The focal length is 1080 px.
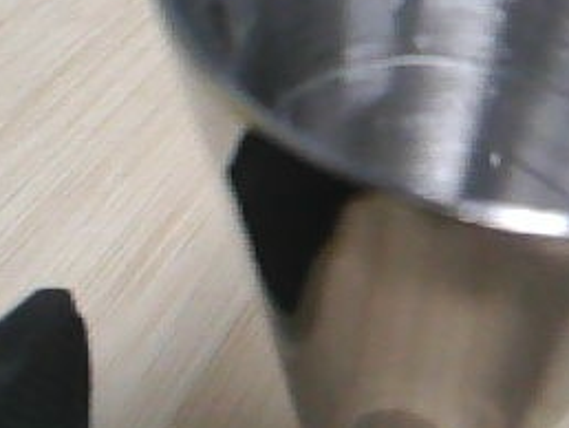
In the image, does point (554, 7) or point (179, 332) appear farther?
point (179, 332)

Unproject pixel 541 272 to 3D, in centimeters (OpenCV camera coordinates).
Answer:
(1.3, 0.3, 5.7)

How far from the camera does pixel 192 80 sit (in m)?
0.06

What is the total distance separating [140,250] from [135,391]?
0.03 metres

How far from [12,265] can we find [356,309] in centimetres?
13.7

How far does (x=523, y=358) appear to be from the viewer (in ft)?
0.22

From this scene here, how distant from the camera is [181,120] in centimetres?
22.3

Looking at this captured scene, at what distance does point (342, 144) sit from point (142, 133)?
131 millimetres

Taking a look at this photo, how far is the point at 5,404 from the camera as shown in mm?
97

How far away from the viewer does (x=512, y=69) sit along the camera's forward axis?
0.299ft

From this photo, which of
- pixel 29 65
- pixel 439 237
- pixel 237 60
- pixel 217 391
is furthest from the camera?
pixel 29 65

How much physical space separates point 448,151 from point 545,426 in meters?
0.03

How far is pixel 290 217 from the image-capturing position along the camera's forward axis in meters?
0.06

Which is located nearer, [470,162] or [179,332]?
[470,162]

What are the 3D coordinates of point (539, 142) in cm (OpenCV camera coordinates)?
(2.2, -0.6, 9.1)

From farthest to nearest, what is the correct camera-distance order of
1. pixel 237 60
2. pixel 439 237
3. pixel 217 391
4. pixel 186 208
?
1. pixel 186 208
2. pixel 217 391
3. pixel 237 60
4. pixel 439 237

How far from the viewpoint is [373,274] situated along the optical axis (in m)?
0.06

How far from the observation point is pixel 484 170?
9.3 centimetres

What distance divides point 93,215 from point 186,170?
0.02 meters

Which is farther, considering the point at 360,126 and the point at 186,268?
the point at 186,268

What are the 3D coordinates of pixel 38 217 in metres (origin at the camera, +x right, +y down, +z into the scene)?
(-0.043, 0.000, 0.202)

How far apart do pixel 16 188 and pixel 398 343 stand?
5.90 inches

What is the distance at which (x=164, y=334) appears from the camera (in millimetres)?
187
